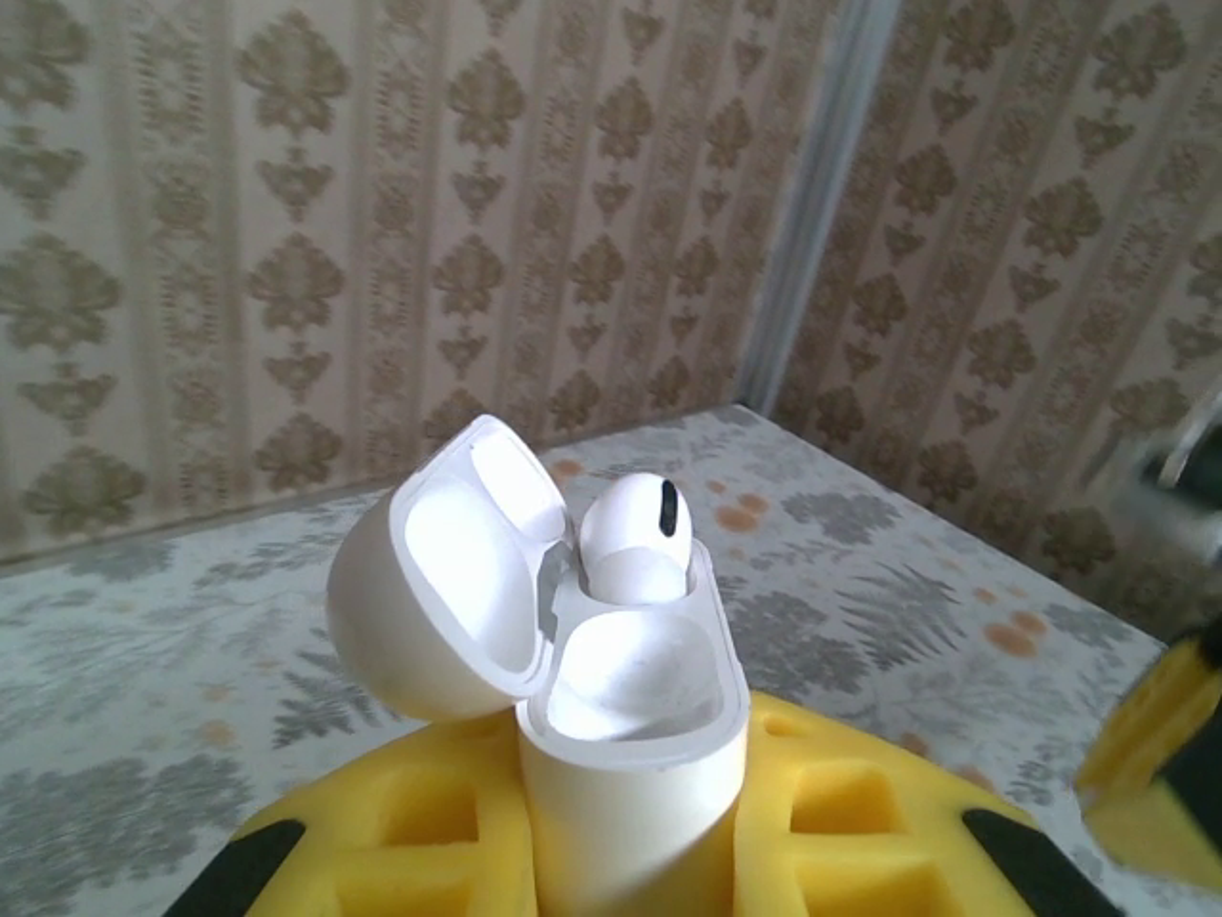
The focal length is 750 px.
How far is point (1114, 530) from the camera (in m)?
0.691
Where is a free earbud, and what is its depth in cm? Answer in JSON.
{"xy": [634, 539], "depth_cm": 9.0}
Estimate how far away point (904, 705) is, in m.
0.498
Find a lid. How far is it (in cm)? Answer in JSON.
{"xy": [434, 591], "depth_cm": 5.8}
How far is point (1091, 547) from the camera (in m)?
0.709
